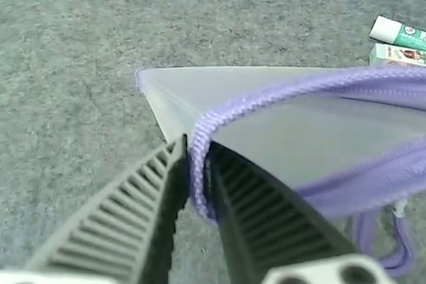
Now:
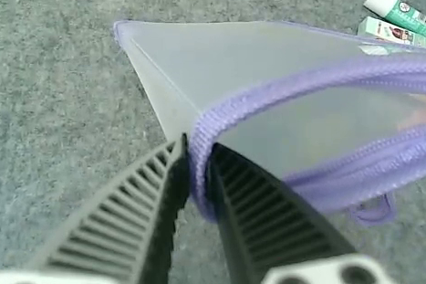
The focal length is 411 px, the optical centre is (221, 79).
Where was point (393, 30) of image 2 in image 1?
[404, 52]
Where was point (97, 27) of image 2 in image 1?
[118, 90]
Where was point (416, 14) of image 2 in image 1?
[423, 34]
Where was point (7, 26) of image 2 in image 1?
[35, 100]
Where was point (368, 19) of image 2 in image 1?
[377, 46]
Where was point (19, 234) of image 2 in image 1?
out of view
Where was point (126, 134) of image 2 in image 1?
hidden
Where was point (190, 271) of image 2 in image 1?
out of view
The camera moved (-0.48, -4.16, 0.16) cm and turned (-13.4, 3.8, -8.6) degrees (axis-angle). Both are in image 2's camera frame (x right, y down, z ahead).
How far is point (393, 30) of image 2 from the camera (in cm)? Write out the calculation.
Match in image 1: (404, 52)
Lens distortion: small
Corrected for the turn = (404, 52) rotated by (13.4, -3.8, 8.6) degrees = (387, -19)
Parallax in y = -19 - 30 = -49 px
Pixels from centre = -19 - 79 = -98 px
Depth = (focal length * move down - pixels from centre * move ahead) / parallax = (411 * (-4.16) - (-98) * 0.16) / (-49) = (-1709.76 - (-15.68)) / (-49) = -1694.08 / (-49) = 34.6 cm
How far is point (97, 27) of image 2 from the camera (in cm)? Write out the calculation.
Match in image 1: (118, 90)
Lens distortion: small
Corrected for the turn = (118, 90) rotated by (13.4, -3.8, 8.6) degrees = (92, -26)
Parallax in y = -26 - 27 = -53 px
Pixels from centre = -26 - 79 = -105 px
Depth = (focal length * move down - pixels from centre * move ahead) / parallax = (411 * (-4.16) - (-105) * 0.16) / (-53) = (-1709.76 - (-16.8)) / (-53) = -1692.96 / (-53) = 31.9 cm
